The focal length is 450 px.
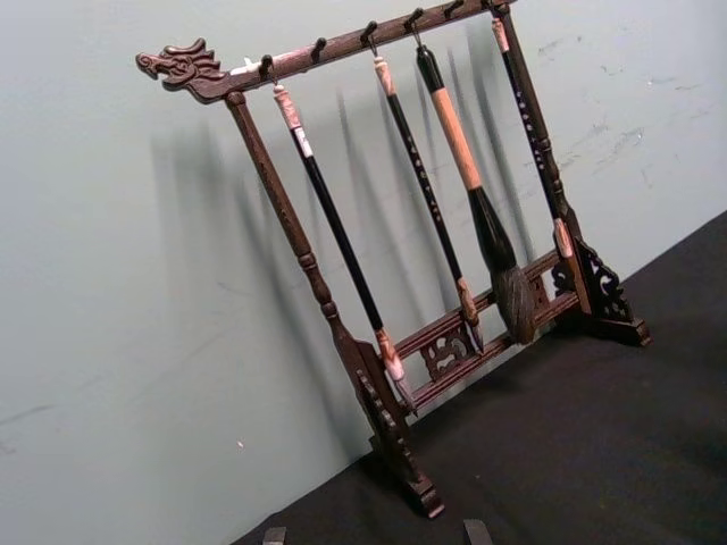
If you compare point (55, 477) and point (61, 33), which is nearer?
point (61, 33)

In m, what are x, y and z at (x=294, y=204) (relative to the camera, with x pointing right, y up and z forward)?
(-0.058, 0.050, 0.370)

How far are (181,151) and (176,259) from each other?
0.273 ft

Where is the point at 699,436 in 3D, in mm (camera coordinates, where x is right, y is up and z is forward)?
(230, -118, 305)

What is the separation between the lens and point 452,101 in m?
0.39

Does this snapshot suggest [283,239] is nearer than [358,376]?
No

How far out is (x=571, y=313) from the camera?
424 millimetres

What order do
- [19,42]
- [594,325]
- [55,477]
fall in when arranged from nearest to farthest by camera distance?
1. [19,42]
2. [55,477]
3. [594,325]

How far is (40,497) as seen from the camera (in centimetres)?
35.6

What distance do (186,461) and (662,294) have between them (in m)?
0.47

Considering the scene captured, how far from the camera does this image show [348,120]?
36.8 cm

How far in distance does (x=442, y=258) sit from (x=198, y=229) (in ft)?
0.71

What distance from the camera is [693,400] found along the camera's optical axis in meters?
0.33

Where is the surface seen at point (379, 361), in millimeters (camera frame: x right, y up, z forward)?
(10, -68, 319)

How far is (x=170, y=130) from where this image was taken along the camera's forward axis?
332mm

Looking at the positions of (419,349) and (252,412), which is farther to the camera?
(252,412)

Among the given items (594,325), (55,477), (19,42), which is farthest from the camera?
(594,325)

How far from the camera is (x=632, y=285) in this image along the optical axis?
1.531 feet

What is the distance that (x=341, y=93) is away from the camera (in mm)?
362

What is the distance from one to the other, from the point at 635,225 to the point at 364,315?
12.71 inches

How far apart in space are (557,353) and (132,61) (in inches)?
16.71

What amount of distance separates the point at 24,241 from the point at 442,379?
318 mm

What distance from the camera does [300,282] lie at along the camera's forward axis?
387 millimetres
